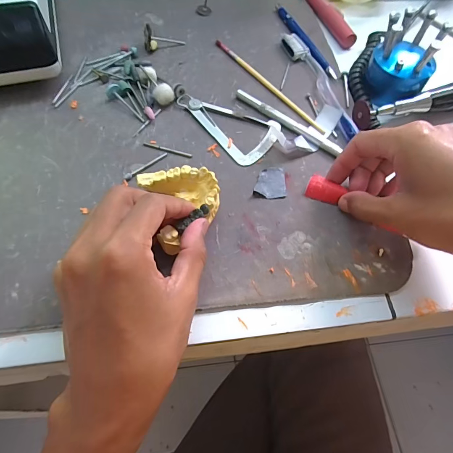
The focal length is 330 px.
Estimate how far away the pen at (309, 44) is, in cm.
37.2
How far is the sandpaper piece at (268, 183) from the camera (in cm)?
27.8
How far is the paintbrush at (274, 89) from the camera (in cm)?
33.6
